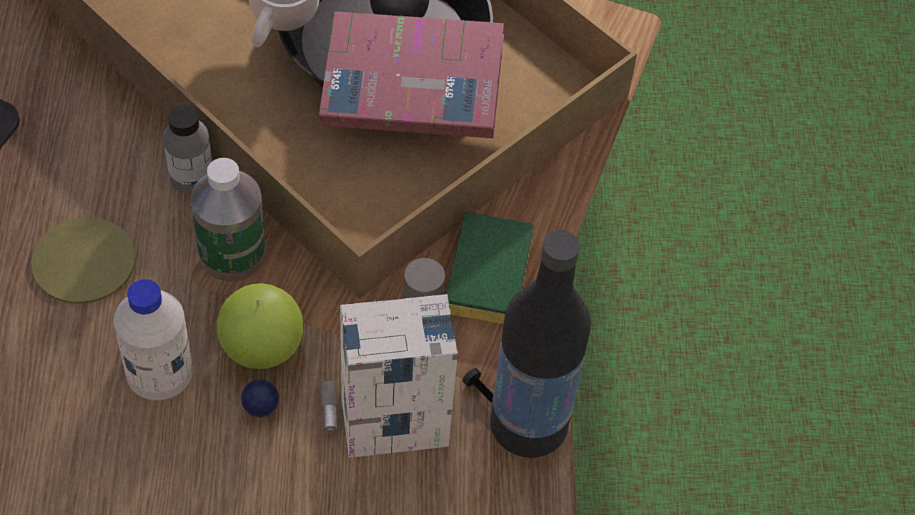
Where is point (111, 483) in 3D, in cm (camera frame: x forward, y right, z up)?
(150.5, -32.3, -21.0)

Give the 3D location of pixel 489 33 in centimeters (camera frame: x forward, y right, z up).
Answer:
(171.7, 3.4, 23.7)

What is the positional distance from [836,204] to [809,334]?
0.273 meters

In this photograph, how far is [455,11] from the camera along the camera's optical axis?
6.078 feet

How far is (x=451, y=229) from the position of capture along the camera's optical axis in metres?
1.686

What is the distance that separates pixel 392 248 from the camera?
1.613 metres

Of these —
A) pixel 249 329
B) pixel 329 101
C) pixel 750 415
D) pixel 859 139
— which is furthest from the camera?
pixel 859 139

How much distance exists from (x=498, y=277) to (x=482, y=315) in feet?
0.138

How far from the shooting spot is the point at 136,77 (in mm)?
1754

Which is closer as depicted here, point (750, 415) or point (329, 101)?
point (329, 101)

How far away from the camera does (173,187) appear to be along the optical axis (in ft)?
5.580

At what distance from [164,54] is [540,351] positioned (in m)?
0.650

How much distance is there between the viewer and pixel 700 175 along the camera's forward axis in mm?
2775

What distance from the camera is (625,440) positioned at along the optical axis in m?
2.477

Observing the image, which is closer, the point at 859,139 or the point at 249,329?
the point at 249,329

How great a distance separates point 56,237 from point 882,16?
1.862 m

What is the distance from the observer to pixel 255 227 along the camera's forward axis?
158.8cm
